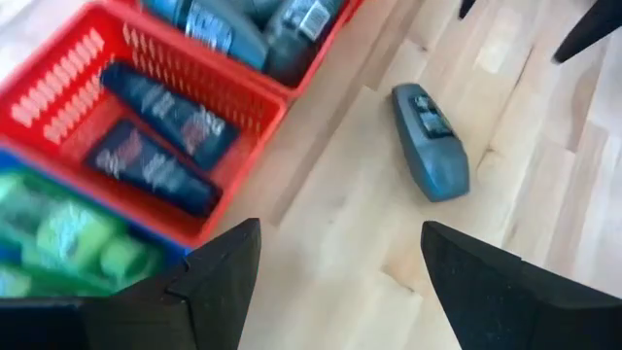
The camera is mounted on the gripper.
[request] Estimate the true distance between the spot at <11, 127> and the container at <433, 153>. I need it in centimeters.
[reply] Around 28.6 centimeters.
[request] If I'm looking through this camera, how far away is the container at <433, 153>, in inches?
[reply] That's 9.6 inches.
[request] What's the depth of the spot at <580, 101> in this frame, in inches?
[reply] Its depth is about 13.2 inches.
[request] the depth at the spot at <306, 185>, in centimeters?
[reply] It's about 26.2 centimeters away.
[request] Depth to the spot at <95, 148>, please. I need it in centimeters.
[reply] About 23.1 centimeters from the camera.
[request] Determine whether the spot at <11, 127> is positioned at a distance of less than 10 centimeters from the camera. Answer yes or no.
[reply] No
